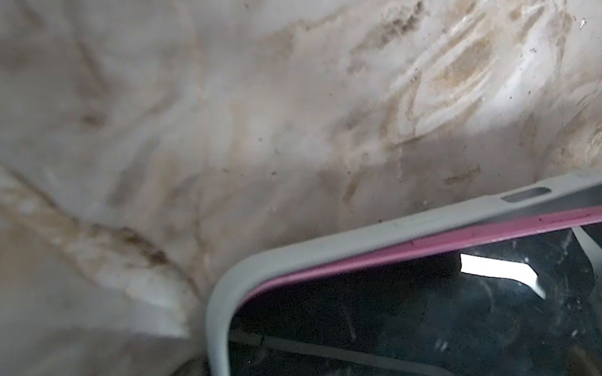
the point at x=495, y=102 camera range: 0.133 m
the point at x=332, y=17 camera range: 0.096 m
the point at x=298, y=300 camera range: 0.098 m
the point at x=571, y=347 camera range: 0.126 m
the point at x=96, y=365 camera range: 0.096 m
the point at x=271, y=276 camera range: 0.096 m
